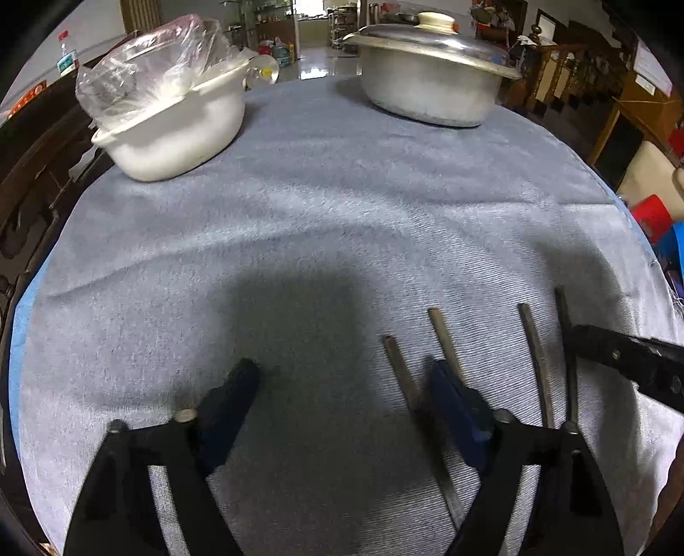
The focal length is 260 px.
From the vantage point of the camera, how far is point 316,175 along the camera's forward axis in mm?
191

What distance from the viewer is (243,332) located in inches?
5.12

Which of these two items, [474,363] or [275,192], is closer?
[474,363]

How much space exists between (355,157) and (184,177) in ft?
0.537

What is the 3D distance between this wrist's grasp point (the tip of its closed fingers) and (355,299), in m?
0.034

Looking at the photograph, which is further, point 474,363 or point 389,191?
point 389,191

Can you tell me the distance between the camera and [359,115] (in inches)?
10.00

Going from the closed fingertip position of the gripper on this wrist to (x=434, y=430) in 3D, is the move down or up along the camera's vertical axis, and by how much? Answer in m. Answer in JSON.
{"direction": "down", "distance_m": 0.029}

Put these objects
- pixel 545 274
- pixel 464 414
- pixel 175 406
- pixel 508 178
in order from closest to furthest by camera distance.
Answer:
pixel 464 414 → pixel 175 406 → pixel 545 274 → pixel 508 178

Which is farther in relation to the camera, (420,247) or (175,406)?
(420,247)

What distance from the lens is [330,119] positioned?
248 millimetres

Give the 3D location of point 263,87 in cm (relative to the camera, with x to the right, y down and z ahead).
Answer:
(-13.6, -36.0, 34.0)

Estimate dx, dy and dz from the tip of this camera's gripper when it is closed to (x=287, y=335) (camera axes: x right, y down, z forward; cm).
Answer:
(-2.7, -1.3, -0.1)

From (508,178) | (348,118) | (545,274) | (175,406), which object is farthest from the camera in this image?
(348,118)

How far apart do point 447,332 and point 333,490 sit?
0.316 feet

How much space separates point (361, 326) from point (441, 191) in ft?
0.418

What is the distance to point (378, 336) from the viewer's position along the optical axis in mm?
129

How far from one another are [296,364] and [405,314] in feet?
0.200

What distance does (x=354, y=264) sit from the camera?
0.150 m

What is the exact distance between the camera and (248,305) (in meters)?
0.138

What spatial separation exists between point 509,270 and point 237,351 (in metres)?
0.172

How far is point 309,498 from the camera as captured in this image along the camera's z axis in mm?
91

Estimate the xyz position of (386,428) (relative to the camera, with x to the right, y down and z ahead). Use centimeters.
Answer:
(2.1, 6.1, 10.7)

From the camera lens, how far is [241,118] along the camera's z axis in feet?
0.738

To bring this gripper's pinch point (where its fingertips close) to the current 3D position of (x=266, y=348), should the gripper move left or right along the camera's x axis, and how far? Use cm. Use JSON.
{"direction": "left", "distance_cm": 3.7}

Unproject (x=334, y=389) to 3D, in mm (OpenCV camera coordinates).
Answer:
(-3, 45, 117)

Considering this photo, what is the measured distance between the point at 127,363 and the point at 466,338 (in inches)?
7.85
